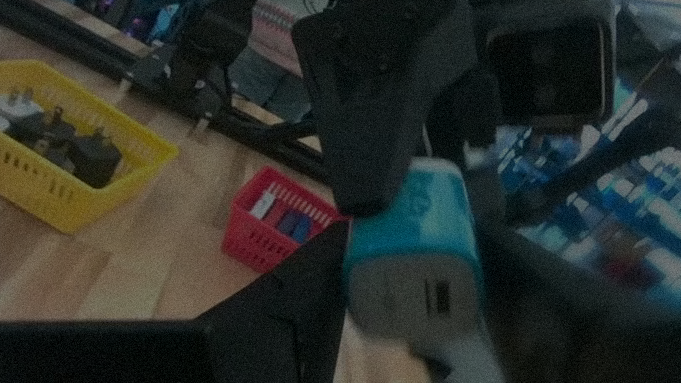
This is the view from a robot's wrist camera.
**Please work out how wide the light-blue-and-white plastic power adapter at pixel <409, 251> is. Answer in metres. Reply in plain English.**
For the light-blue-and-white plastic power adapter at pixel <409, 251>, the width is 0.026m.

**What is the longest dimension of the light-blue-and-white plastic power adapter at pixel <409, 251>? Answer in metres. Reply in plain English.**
Taking its longest dimension, the light-blue-and-white plastic power adapter at pixel <409, 251> measures about 0.042m.

